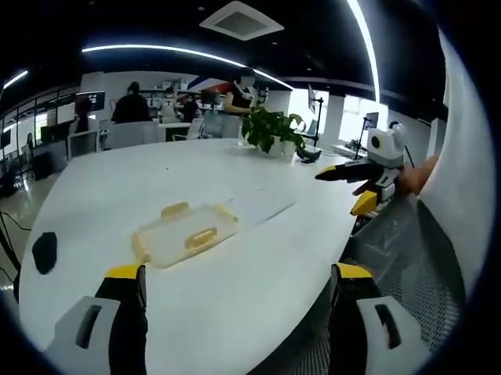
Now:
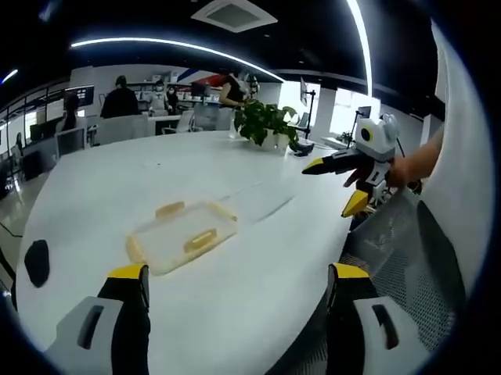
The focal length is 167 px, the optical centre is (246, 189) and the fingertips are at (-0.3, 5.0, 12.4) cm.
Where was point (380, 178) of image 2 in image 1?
[389, 182]
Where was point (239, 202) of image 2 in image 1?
[241, 205]
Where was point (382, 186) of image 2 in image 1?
[391, 188]
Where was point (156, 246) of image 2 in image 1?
[159, 242]
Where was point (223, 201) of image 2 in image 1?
[226, 203]
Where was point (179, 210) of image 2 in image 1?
[183, 211]
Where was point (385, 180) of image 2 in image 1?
[394, 183]
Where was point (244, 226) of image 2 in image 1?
[246, 227]
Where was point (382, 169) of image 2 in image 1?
[391, 174]
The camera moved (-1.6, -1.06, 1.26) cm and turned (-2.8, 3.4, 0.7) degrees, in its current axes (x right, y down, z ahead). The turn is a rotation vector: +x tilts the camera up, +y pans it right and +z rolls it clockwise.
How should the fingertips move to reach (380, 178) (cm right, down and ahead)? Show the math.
Same point in image 1: (389, 182)
Lens distortion: too large to triangulate
Estimated depth: about 20.7 cm
Right of the camera: about 21.9 cm
Down from the camera: about -1.8 cm
Offset = (right, down, depth) - fingertips = (21.9, -1.8, 20.7) - (-0.3, 5.0, 12.4) = (22.2, -6.8, 8.3) cm
Would the fingertips close on that exact spot? no
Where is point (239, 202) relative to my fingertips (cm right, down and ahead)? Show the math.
Same point in image 1: (241, 205)
Lens distortion: small
Corrected for the turn = (241, 205) rotated by (2.8, -3.4, -0.7) degrees = (231, 197)
Disparity in x = 231 - 239 = -8 px, too small to triangulate
Estimated depth: about 37.7 cm
Right of the camera: about -1.7 cm
Down from the camera: about 3.1 cm
Offset = (right, down, depth) - fingertips = (-1.7, 3.1, 37.7) - (-0.3, 5.0, 12.4) = (-1.4, -1.9, 25.3) cm
Would the fingertips close on that exact spot? no
